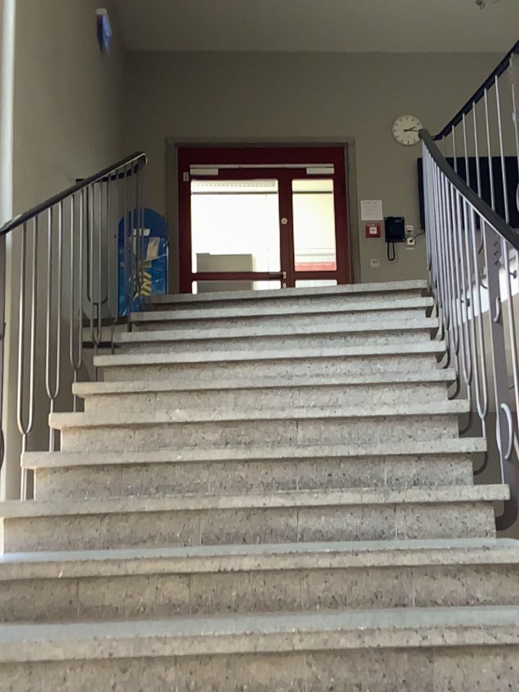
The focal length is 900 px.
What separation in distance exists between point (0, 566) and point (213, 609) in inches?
25.5

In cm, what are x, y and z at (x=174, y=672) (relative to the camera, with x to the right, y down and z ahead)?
(-20, 76, 210)

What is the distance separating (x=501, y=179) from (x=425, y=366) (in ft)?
3.71

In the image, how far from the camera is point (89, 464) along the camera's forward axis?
3162 millimetres

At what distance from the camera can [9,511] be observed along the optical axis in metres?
2.84

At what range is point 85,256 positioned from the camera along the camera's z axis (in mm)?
4686

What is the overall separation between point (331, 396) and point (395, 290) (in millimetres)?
1461

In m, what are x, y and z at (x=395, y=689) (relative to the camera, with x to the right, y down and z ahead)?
(0.32, 0.80, 2.09)

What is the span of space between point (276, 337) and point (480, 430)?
1.35 meters

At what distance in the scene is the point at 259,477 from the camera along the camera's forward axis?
301 centimetres

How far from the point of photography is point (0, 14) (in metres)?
4.25

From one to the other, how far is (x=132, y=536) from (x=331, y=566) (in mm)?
660

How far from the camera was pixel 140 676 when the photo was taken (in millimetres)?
2097

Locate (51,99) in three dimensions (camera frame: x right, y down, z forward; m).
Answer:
(-1.10, -1.31, 4.84)

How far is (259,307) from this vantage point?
4827mm

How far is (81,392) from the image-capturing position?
3.82m

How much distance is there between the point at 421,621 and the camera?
7.17 feet
